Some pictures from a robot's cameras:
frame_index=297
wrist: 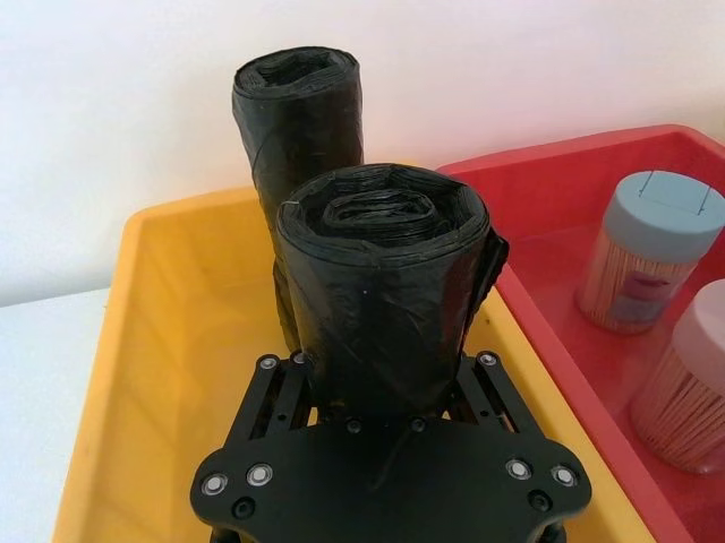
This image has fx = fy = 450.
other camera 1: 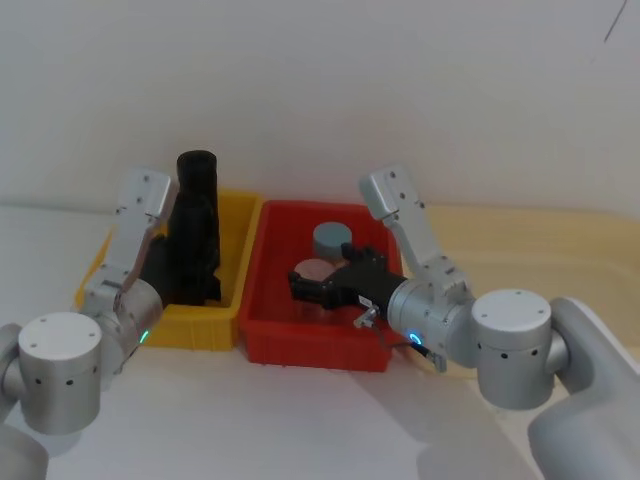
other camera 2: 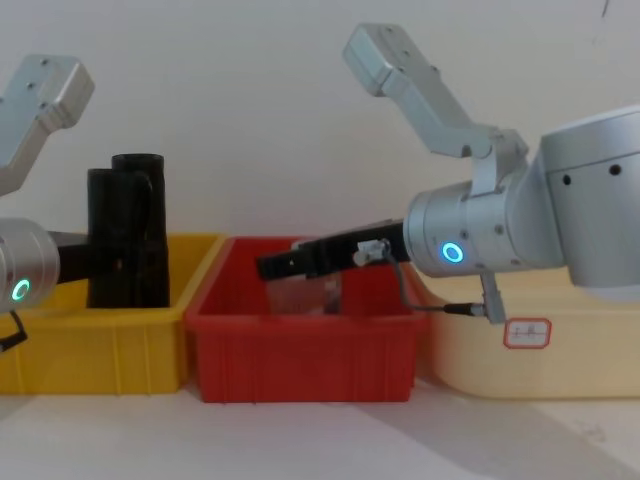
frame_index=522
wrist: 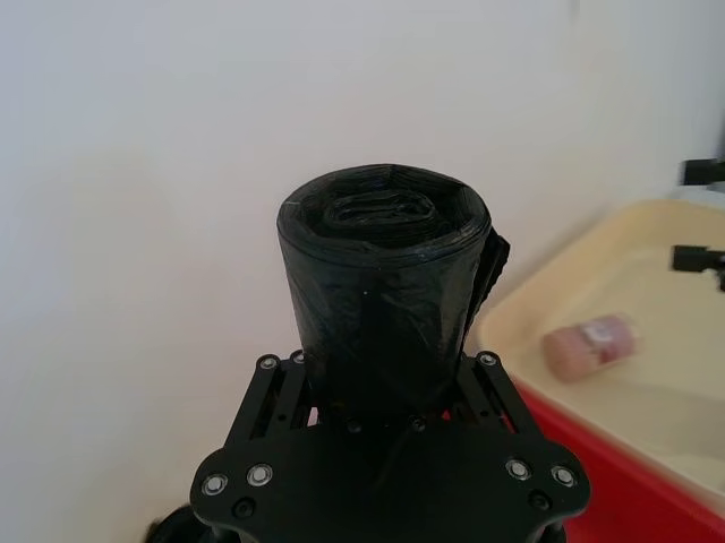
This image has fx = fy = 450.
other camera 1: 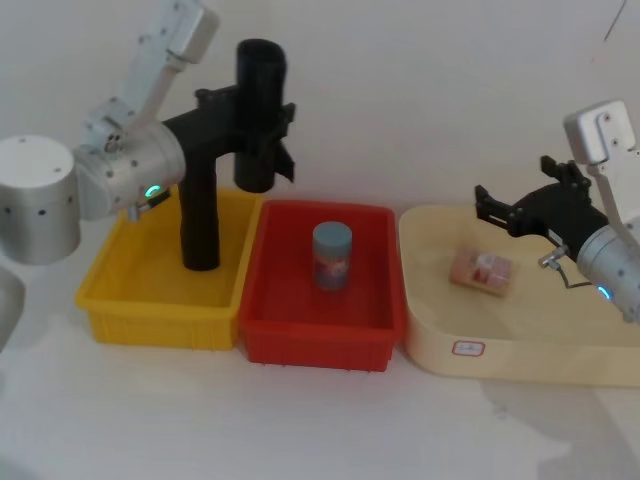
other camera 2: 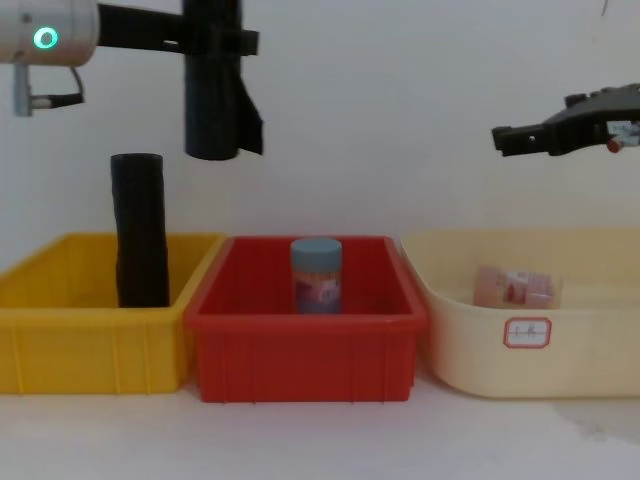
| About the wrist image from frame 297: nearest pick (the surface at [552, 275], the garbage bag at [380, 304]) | garbage bag at [380, 304] |
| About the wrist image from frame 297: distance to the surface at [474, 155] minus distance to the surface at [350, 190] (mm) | 202 |
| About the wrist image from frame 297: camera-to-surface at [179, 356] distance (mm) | 271 |
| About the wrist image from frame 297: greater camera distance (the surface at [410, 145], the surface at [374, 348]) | surface at [410, 145] |
